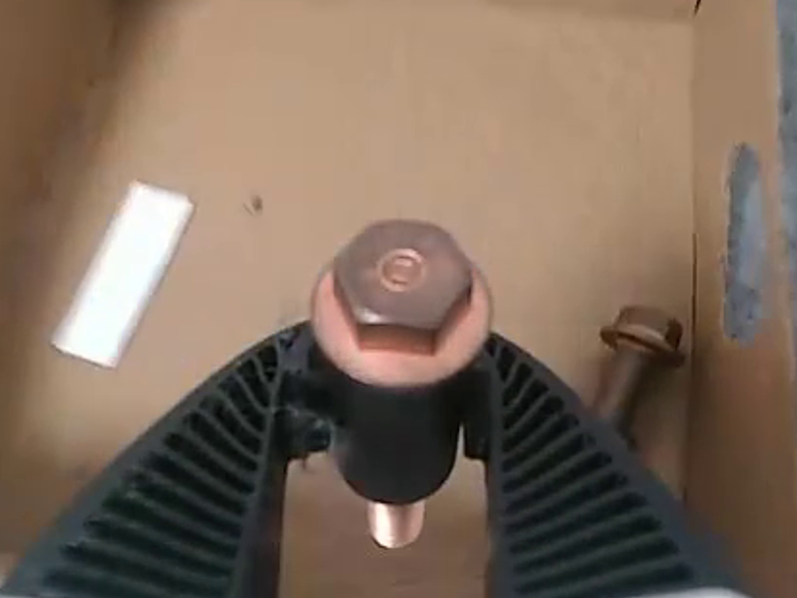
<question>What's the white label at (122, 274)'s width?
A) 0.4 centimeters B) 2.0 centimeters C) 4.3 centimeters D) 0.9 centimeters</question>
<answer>B</answer>
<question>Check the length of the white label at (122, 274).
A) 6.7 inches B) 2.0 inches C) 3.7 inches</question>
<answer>B</answer>
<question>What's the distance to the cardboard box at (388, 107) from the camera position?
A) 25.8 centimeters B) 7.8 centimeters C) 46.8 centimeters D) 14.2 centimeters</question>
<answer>A</answer>
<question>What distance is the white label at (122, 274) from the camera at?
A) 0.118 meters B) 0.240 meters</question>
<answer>B</answer>
